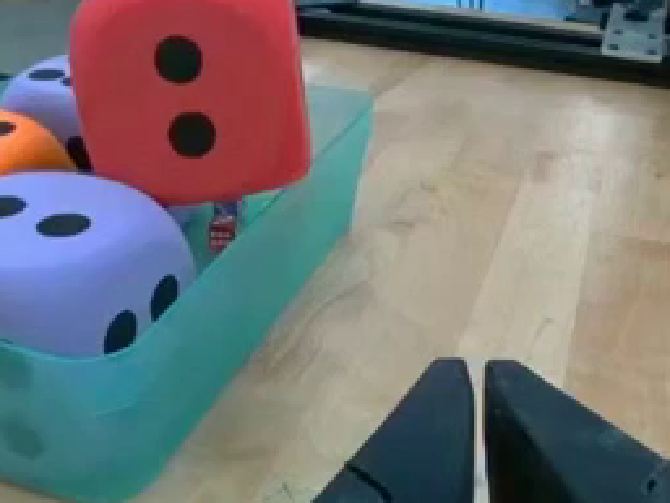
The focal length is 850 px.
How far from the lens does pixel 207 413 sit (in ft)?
1.062

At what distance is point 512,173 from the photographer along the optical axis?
525mm

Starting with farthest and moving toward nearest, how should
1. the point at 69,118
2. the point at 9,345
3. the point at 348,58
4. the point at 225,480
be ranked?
the point at 348,58, the point at 69,118, the point at 225,480, the point at 9,345

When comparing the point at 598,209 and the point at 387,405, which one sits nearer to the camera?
the point at 387,405

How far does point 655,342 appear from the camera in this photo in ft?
1.212

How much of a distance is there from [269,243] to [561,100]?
1.259 ft

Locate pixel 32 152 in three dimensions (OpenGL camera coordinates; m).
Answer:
(-0.118, 0.039, -0.340)

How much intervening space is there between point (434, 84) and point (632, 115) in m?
0.156

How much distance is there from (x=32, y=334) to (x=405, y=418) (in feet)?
0.636

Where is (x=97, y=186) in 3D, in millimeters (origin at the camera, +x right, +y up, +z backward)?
(-83, 23, -303)

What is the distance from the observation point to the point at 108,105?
304mm

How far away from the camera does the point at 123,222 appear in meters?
0.285

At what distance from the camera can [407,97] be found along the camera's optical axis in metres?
0.641

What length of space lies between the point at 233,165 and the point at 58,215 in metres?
0.063

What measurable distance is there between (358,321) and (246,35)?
0.465 feet

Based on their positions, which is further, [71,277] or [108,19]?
[108,19]

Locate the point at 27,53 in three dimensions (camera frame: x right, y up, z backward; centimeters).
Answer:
(-118.2, 76.6, -332.8)

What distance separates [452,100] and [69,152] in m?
0.344

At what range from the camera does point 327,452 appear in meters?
0.308

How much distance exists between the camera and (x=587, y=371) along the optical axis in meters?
0.350

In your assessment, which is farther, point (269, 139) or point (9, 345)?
point (269, 139)

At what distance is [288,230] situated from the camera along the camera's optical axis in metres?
0.360

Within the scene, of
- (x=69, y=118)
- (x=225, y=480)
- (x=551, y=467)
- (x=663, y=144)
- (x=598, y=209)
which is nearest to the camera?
(x=551, y=467)
